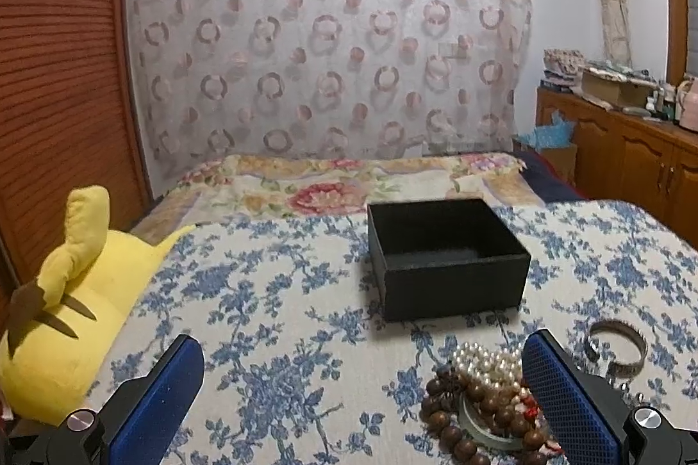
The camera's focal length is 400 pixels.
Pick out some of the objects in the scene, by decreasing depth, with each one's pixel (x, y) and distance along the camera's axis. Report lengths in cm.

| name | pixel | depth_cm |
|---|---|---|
| cardboard box | [563, 161] | 186.4 |
| cardboard box | [619, 94] | 150.8 |
| brown wooden cabinet | [644, 161] | 138.2 |
| black open box | [431, 259] | 41.7 |
| white pearl necklace | [496, 369] | 25.0 |

